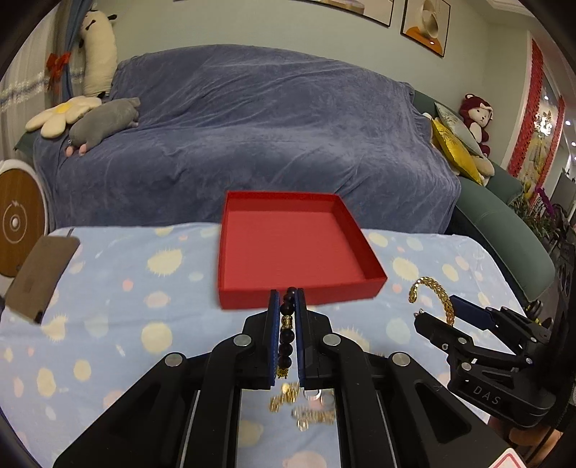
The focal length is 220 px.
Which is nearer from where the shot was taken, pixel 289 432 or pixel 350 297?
pixel 289 432

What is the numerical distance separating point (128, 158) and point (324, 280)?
0.830 meters

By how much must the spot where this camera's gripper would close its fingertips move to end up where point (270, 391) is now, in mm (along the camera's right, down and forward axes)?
(-21, 137, 84)

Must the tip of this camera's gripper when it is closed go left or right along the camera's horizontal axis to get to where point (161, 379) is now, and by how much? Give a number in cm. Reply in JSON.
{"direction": "left", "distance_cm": 3.8}

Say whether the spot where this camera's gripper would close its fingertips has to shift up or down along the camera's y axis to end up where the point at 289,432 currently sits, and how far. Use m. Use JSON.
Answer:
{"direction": "down", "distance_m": 0.173}

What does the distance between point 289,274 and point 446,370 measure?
1.010 ft

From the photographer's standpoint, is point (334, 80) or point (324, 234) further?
point (334, 80)

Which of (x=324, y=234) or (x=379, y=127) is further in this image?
(x=379, y=127)

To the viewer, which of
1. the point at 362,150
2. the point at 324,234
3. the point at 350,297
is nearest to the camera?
the point at 350,297

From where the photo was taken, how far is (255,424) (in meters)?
0.181

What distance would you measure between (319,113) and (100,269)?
115.2cm

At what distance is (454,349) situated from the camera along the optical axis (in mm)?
105

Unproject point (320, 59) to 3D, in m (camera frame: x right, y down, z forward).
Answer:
(0.194, -1.144, 1.038)

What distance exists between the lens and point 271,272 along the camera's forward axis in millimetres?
353

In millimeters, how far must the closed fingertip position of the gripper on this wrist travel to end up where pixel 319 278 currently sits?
232

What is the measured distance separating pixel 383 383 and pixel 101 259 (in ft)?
1.437

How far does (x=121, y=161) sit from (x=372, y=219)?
3.524 feet

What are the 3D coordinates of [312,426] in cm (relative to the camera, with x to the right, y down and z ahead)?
(2.6, 20.6, 18.7)

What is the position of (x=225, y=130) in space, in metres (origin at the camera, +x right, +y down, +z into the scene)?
(-0.284, -0.494, 0.871)

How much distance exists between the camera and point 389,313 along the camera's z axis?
32.0 cm

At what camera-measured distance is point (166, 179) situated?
2.335ft

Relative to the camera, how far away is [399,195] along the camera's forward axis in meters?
0.905

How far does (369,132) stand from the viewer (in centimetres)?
106.7

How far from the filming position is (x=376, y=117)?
3.643 feet

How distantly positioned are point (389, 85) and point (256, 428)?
178.9 cm

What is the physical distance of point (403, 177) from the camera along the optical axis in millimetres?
885

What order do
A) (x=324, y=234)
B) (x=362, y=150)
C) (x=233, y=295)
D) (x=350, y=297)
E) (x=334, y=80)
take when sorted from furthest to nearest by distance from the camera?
(x=334, y=80) > (x=362, y=150) > (x=324, y=234) > (x=350, y=297) > (x=233, y=295)
